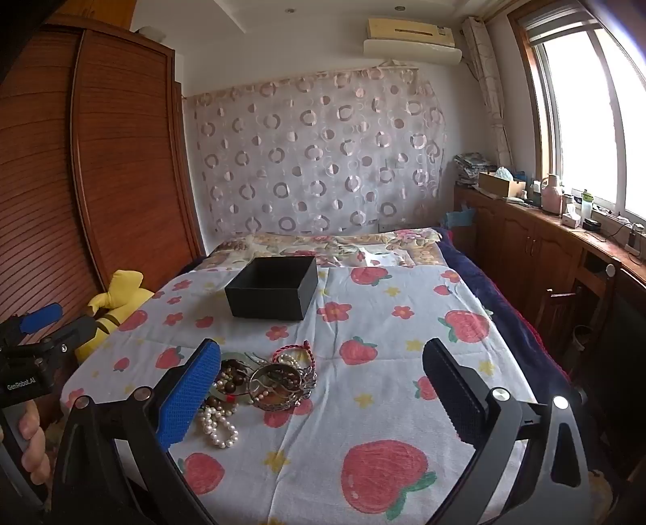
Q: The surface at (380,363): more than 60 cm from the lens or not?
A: no
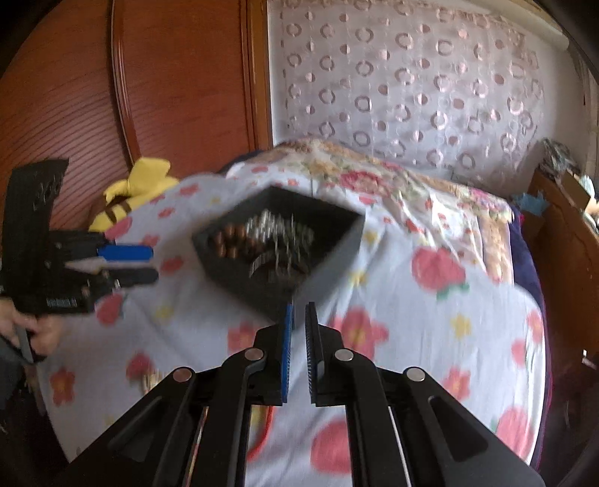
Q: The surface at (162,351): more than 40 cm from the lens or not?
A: no
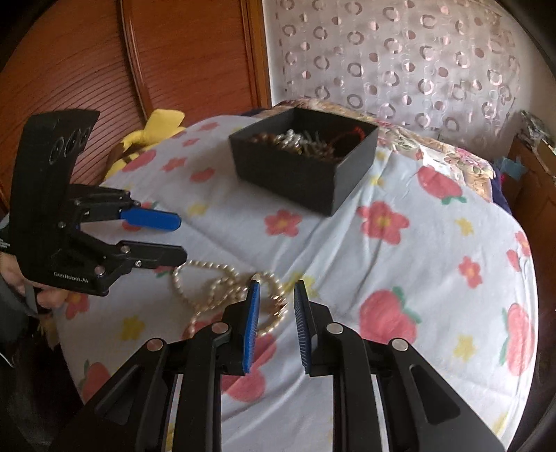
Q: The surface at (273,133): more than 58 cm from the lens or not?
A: no
